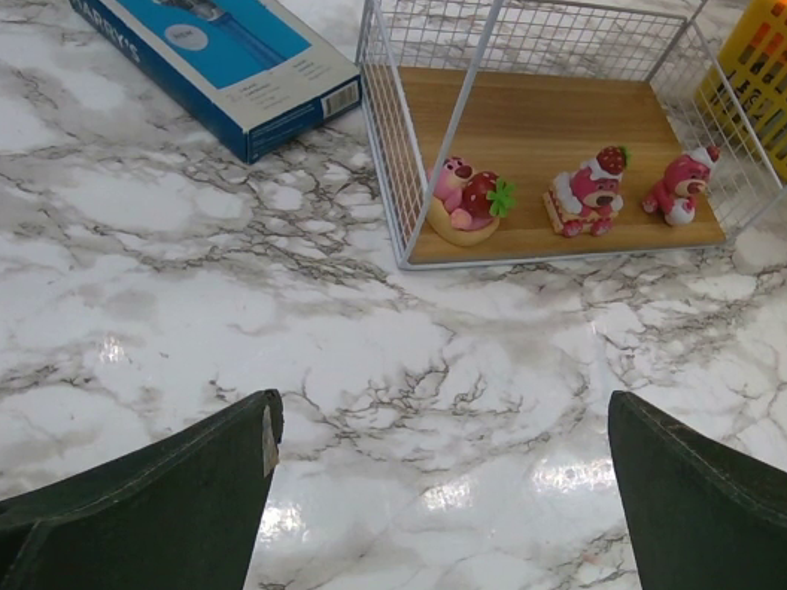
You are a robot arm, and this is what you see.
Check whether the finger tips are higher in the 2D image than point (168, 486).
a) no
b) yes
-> b
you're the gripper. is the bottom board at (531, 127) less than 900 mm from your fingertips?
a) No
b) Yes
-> b
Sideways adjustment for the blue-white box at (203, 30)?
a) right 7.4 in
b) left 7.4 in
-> b
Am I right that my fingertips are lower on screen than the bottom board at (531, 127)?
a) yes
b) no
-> a
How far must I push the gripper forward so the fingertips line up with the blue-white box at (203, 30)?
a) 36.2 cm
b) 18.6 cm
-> a
